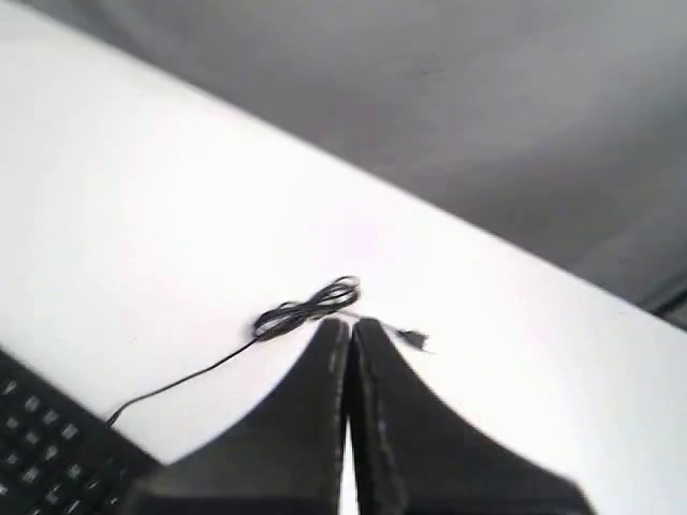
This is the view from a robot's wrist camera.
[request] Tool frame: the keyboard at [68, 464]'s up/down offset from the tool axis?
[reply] 230 mm down
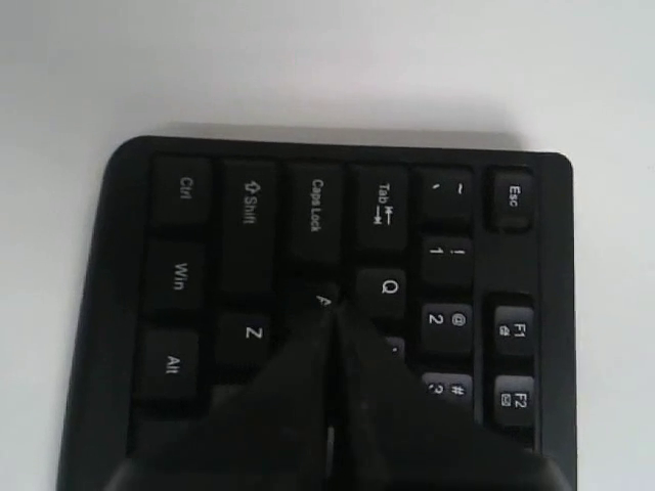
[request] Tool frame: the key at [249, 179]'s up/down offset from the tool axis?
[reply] 35 mm up
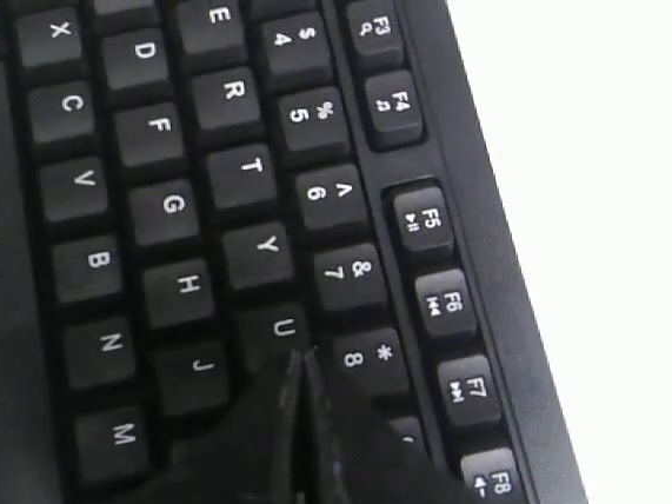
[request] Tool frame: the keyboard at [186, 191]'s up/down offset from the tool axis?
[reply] 42 mm up
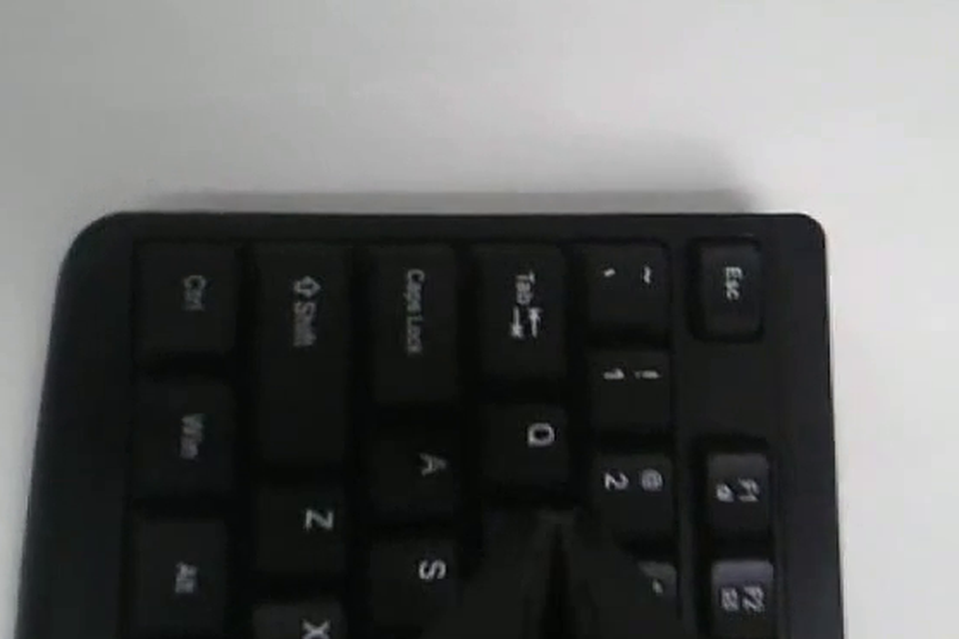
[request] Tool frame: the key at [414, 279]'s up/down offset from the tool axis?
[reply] 38 mm up
